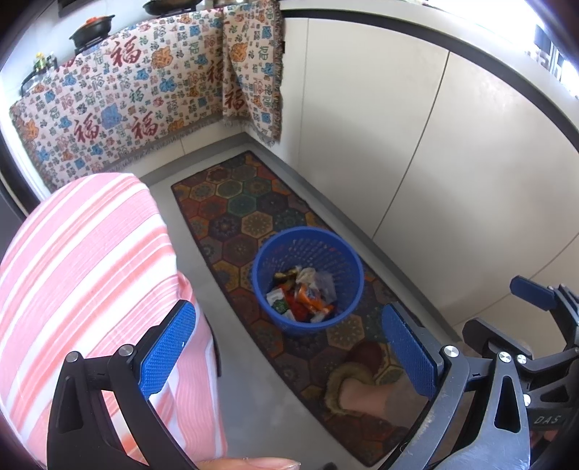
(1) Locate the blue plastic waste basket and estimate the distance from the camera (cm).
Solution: (340, 253), 52.0 centimetres
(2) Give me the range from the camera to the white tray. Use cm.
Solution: There isn't a white tray in this view.
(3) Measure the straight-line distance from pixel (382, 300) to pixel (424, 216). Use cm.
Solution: The direct distance between pixel (382, 300) and pixel (424, 216) works out to 31.9 centimetres.
